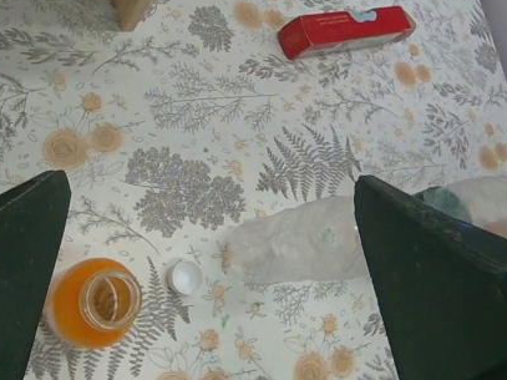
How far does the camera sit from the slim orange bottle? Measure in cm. 32.4
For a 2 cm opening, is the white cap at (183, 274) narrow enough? no
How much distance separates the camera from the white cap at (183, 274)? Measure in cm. 45.5
